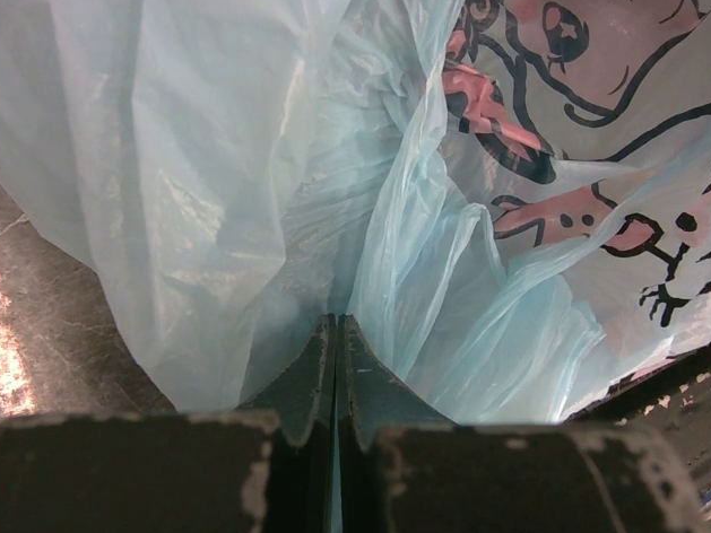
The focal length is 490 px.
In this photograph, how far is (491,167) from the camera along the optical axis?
0.170m

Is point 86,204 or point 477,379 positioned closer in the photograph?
point 86,204

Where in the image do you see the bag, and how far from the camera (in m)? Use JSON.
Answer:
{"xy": [230, 165], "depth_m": 0.134}

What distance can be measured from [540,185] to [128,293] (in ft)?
0.453

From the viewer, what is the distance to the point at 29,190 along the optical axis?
120mm

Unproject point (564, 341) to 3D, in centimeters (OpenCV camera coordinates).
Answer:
(7.4, 2.7, 17.4)

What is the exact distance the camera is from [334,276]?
15.2 cm

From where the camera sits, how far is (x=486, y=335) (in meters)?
0.167

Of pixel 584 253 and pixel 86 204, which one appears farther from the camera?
pixel 584 253

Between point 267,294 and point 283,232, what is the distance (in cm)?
1.9

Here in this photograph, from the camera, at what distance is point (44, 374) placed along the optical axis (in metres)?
0.122

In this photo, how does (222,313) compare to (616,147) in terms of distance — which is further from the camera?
(616,147)

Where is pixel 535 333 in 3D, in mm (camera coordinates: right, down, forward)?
(63, 23, 172)

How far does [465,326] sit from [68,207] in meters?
0.123

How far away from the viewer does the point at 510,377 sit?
168 mm

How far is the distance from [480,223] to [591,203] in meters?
0.043

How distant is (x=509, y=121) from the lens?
17.1 cm

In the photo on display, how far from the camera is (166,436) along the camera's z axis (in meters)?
0.032
